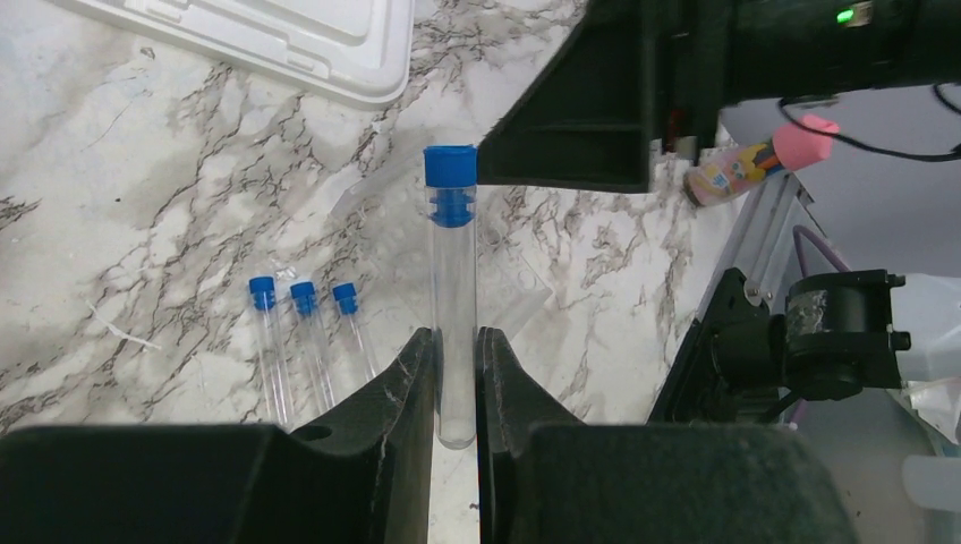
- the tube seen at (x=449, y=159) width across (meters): 0.011
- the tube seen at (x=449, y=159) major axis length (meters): 0.079
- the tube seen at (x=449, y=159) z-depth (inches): 4.6
